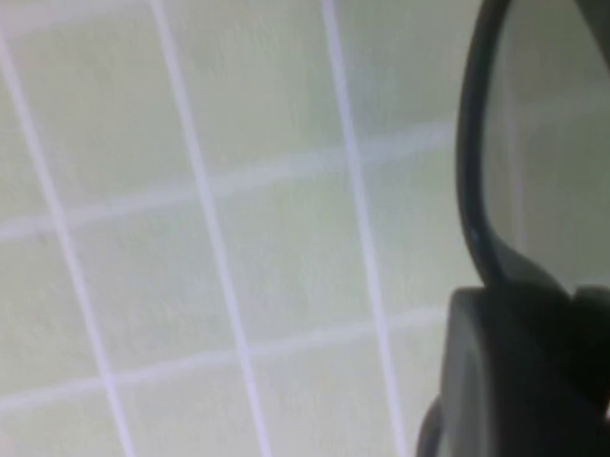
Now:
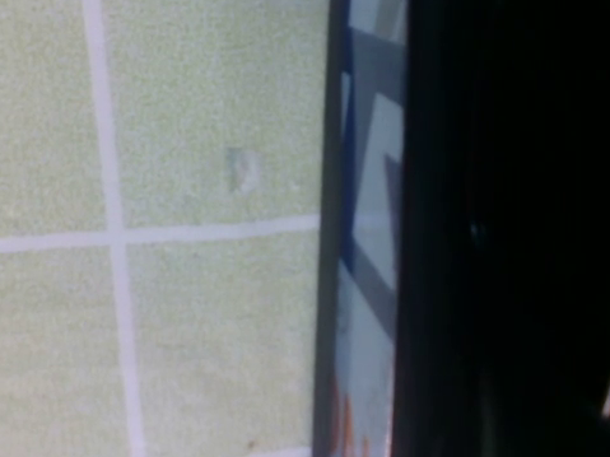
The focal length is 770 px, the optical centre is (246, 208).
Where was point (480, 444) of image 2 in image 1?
on the gripper
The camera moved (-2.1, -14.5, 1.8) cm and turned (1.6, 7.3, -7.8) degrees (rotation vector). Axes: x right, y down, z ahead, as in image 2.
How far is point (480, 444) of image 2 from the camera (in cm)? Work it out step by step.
Same point in image 1: it moves with the camera, so can't triangulate
Depth ≈ 7.9 cm
